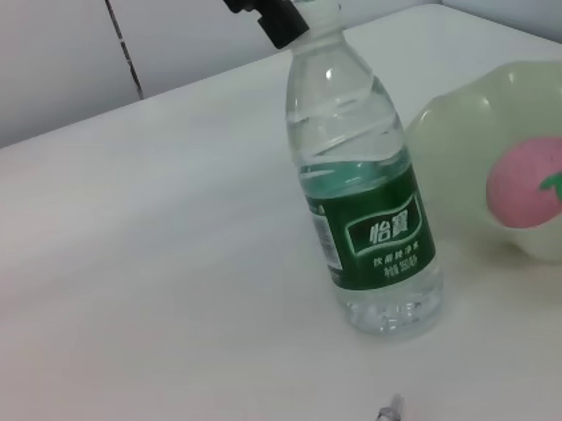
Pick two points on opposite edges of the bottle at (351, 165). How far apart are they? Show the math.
Physical size ≈ 5.5 cm
Opposite edges: (300, 180), (407, 151)
Apparent size = √((407 − 300)² + (180 − 151)²) = 111 px
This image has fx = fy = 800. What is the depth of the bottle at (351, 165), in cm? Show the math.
Distance = focal length × physical size ÷ apparent size = 800 × 5.5 ÷ 111 = 39.6 cm
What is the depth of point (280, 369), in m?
0.428
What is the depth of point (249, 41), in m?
0.925
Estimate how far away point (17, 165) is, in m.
0.768
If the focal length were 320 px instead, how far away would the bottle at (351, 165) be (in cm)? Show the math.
Distance = focal length × physical size ÷ apparent size = 320 × 5.5 ÷ 111 = 15.9 cm
